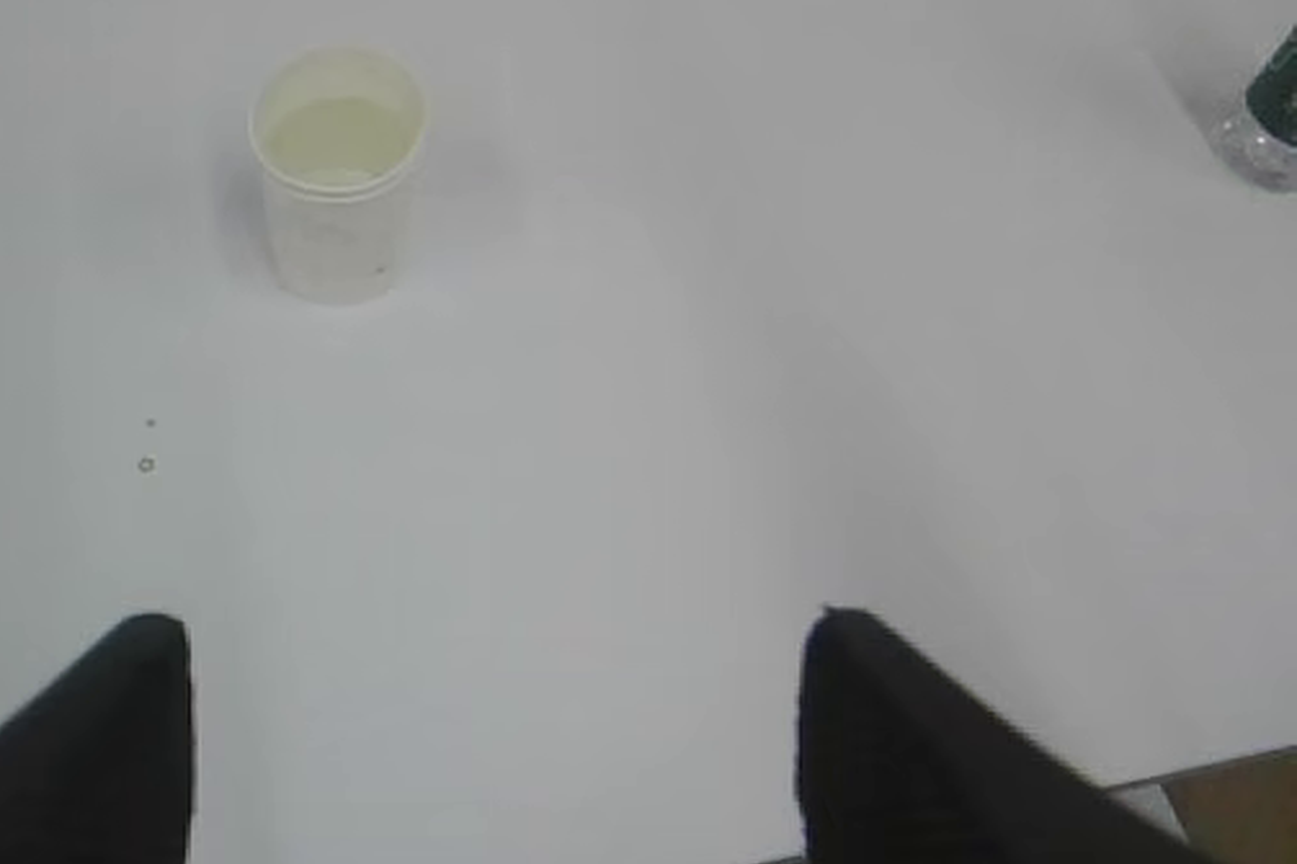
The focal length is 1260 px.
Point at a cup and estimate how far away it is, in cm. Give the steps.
Position in the image: (336, 125)
Opposite edges: (339, 50), (339, 303)
Apparent size = 303 − 50 = 253 px
Actual size ≈ 10.1 cm
Distance from the camera = focal length × actual size ÷ apparent size = 1260 × 10.1 ÷ 253 = 50.3 cm
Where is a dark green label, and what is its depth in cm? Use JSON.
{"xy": [1272, 99], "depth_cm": 60.2}
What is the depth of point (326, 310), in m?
0.53
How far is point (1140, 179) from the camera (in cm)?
62.0
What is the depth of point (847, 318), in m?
0.56
